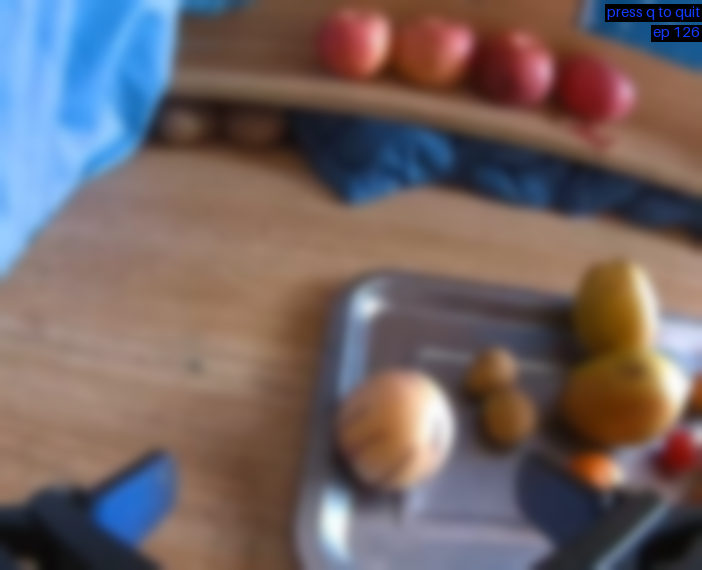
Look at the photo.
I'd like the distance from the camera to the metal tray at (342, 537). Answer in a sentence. The metal tray at (342, 537) sits about 0.216 m away.
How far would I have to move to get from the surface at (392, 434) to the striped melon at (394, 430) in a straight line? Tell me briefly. Roughly 0.002 m.
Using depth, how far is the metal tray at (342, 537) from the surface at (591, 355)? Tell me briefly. Around 0.181 m, point to point.
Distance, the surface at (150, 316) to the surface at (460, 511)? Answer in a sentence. They're about 0.205 m apart.
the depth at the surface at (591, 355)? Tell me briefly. Roughly 0.294 m.
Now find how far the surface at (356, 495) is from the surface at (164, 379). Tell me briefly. Straight line: 0.119 m.
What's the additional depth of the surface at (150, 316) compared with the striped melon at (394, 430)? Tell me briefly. 0.090 m more distance.
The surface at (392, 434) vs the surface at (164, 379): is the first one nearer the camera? Yes
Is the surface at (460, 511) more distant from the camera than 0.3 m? No
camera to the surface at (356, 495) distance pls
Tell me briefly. 0.234 m or so.
